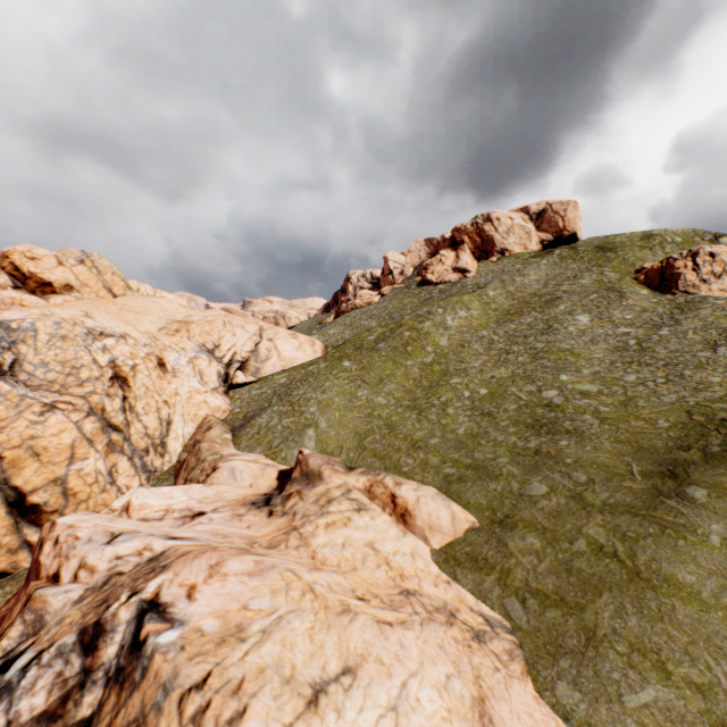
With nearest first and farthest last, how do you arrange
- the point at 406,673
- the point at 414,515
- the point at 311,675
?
the point at 311,675, the point at 406,673, the point at 414,515

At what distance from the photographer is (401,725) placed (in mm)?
7305

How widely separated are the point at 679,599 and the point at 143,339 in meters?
36.3

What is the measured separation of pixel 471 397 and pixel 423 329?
14.6m

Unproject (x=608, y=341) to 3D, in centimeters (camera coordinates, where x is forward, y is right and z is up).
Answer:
(3753, 2527, 229)

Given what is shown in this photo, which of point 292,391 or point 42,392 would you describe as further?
point 292,391

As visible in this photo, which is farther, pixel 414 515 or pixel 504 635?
pixel 414 515

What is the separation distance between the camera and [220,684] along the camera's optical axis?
23.2 ft

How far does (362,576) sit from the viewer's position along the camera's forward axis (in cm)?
1309

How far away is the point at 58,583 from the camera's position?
1166 cm

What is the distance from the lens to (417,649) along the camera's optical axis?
877 centimetres

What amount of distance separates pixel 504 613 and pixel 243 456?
19204 mm

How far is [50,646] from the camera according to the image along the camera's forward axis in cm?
873

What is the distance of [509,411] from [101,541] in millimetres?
27032

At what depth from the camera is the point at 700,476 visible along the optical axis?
56.3ft

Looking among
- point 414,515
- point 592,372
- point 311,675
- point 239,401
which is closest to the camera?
point 311,675

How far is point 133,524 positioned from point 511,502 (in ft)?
57.7

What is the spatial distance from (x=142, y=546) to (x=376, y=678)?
9.12m

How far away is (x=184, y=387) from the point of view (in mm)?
33562

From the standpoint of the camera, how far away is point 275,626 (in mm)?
8461

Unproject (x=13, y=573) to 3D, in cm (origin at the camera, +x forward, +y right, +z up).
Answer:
(2116, -2040, -1220)

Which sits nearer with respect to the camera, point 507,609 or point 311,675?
point 311,675

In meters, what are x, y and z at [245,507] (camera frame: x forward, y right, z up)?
(19.33, -6.25, -7.64)
